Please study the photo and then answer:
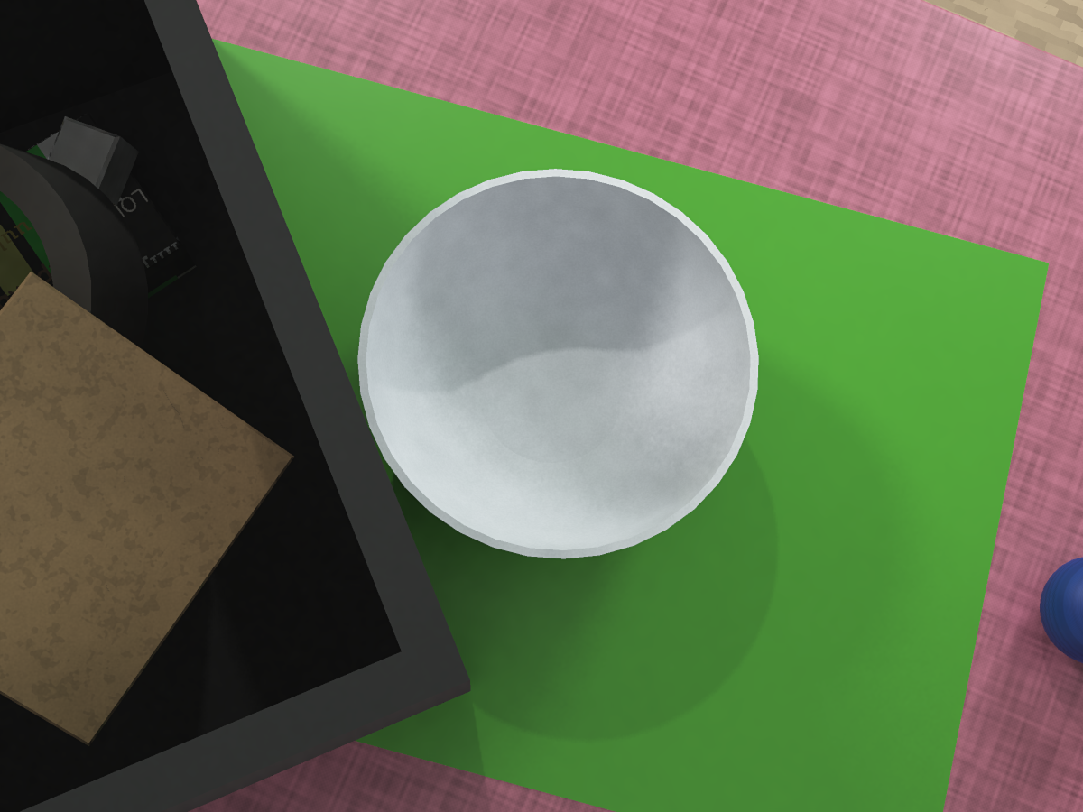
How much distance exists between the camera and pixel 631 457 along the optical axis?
1.845 feet

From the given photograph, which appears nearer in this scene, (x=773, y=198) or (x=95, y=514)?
(x=95, y=514)

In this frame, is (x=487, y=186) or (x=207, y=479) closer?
(x=207, y=479)

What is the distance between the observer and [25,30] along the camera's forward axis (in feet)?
1.71

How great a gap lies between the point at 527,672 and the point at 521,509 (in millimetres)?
65

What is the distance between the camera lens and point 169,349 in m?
0.57

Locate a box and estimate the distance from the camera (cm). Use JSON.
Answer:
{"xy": [106, 505], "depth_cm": 39.3}

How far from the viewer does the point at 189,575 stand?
0.40 m

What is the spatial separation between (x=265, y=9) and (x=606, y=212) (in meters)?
0.18

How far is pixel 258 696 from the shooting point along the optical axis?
0.54m

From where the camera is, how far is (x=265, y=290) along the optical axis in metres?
0.35

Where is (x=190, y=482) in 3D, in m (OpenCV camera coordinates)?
(-0.101, 0.022, 0.401)

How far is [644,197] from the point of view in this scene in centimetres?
52.9

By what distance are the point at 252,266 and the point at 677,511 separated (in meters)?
0.21

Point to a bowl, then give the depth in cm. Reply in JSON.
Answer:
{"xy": [558, 364], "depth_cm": 57.3}

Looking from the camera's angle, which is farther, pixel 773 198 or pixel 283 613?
pixel 773 198

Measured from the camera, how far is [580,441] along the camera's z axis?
1.860 ft

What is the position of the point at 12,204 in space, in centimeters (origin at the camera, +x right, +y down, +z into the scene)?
(-20.7, -7.9, 54.7)

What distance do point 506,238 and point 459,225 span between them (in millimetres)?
25
